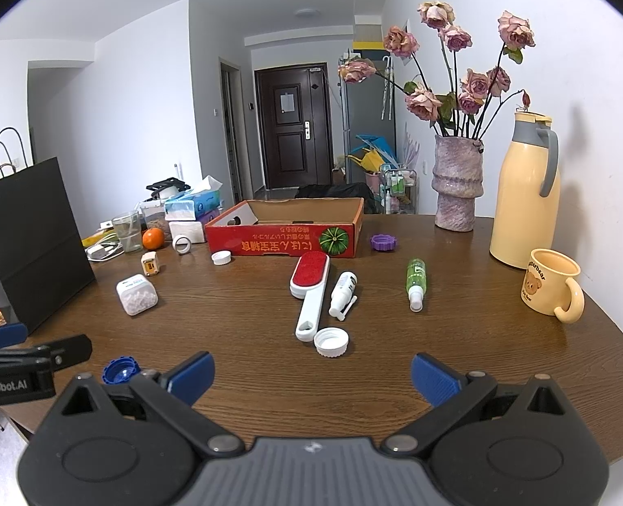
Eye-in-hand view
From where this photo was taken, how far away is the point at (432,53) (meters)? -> 1.406
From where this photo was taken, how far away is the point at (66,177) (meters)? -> 2.973
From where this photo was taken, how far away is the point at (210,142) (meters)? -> 3.069
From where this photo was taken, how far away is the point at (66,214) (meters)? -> 0.534
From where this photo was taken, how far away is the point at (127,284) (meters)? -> 0.474
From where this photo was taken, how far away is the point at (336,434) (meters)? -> 0.245
